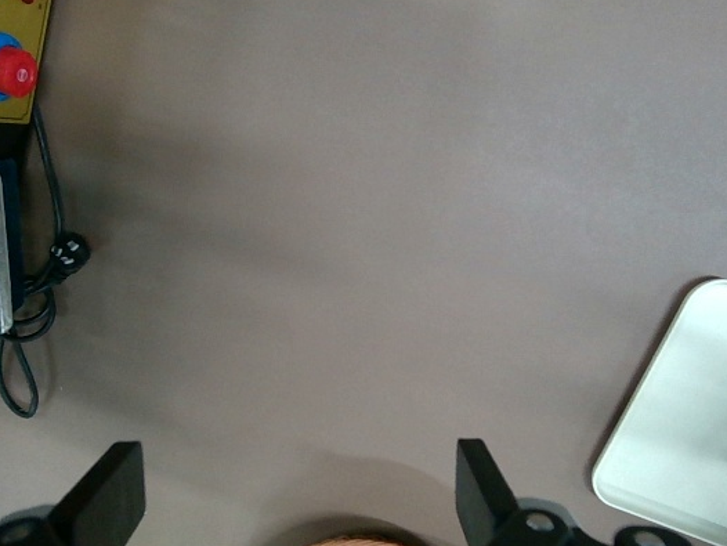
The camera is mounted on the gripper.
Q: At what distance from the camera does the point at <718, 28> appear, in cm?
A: 45.7
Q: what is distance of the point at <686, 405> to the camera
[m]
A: 0.530
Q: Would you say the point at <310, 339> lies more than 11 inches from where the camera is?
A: Yes
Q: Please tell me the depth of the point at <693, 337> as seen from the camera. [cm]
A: 51.2
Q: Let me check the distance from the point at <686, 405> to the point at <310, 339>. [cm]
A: 37.8
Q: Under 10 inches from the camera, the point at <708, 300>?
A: No
